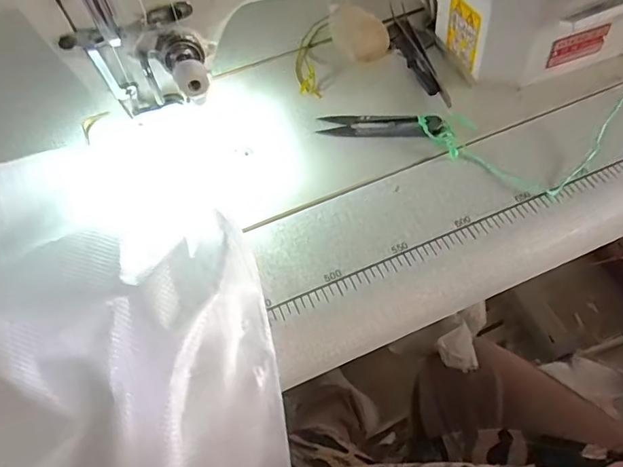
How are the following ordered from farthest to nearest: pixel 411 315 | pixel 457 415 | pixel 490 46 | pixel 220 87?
pixel 457 415 → pixel 220 87 → pixel 490 46 → pixel 411 315

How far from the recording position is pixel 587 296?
36.75 inches

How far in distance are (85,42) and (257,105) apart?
0.589 ft

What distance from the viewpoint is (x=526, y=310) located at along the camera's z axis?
0.90 meters

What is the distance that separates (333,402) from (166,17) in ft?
2.04

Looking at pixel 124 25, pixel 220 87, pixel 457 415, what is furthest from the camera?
pixel 457 415

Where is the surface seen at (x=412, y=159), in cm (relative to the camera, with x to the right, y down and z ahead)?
(7.8, -5.7, 37.2)

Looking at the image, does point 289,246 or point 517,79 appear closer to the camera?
point 289,246

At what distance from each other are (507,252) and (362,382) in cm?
65.5

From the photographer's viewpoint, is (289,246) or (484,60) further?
(484,60)

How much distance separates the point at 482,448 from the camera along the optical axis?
1.502 ft

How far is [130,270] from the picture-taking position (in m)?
0.30

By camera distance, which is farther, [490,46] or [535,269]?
[490,46]

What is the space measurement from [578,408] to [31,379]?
1.522 feet

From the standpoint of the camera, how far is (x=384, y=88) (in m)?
0.42

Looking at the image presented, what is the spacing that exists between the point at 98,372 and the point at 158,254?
0.241 ft

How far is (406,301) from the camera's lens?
321mm

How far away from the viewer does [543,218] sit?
33.5 centimetres

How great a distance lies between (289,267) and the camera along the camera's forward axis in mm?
336

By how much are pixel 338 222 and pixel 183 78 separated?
5.64 inches

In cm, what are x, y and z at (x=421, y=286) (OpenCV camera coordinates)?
(7.4, 3.6, 32.3)

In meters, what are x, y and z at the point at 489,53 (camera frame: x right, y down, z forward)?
(0.143, -0.144, 0.383)

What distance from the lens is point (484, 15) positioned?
14.30 inches
